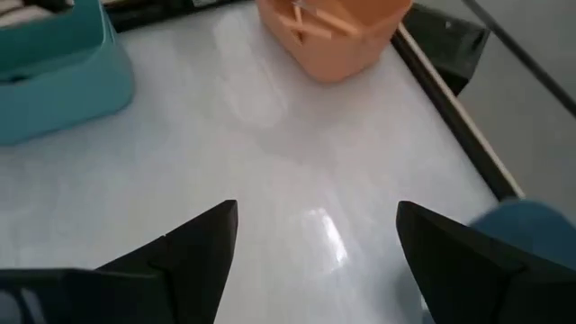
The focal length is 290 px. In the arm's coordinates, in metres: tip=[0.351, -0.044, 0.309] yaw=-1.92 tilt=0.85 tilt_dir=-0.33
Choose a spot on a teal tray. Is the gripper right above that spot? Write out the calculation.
Teal tray: at (67, 77)
Where the gripper would land: (306, 288)
Error right in the image ≈ -0.315 m
Error up in the image ≈ 0.244 m
Image right, in the arm's axes = (cos(yaw), sin(yaw)) = (cos(-1.92), sin(-1.92)) = (-0.342, -0.940)
Image up, in the arm's axes = (-sin(yaw), cos(yaw)) = (0.940, -0.342)
Move = error right · image right + error up · image up = -0.315 · (-0.342, -0.940) + 0.244 · (0.940, -0.342) = (0.337, 0.213) m
Target = tip + move = (0.351, -0.044) + (0.337, 0.213) = (0.688, 0.169) m
Distance to move = √(0.337² + 0.213²) = 0.399 m
Lined up (within 0.02 m)? 0.399 ≥ 0.02, so no
